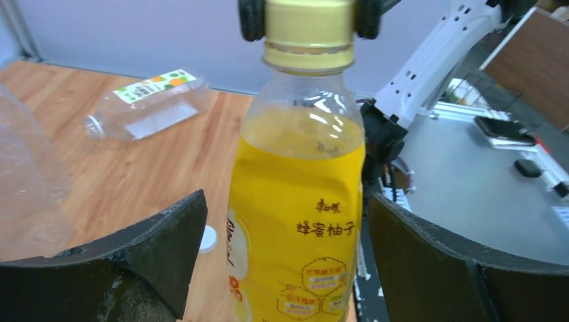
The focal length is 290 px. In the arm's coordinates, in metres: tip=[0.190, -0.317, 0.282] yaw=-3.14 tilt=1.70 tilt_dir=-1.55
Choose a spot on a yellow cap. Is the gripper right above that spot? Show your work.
Yellow cap: at (308, 26)
Going straight down, the gripper lands: below the picture
Gap right in the picture ≈ -0.004 m
Gap up in the picture ≈ -0.010 m, after correcting for the viewing angle (in raw pixels, the point is above the landing spot)
Picture right, in the arm's axes = (cos(yaw), sin(yaw)) = (cos(-3.14), sin(-3.14)) = (-1.000, -0.002)
Picture up, in the arm's axes = (-sin(yaw), cos(yaw)) = (0.002, -1.000)
Move = gap right × picture right + gap up × picture up = -0.004 × (-1.000, -0.002) + (-0.010) × (0.002, -1.000) = (0.004, 0.010) m
New position = tip + move = (0.190, -0.317) + (0.004, 0.010) = (0.194, -0.307) m
Distance to move = √(0.004² + 0.010²) = 0.011 m
Lined up (within 0.02 m)? 0.011 < 0.02, so yes
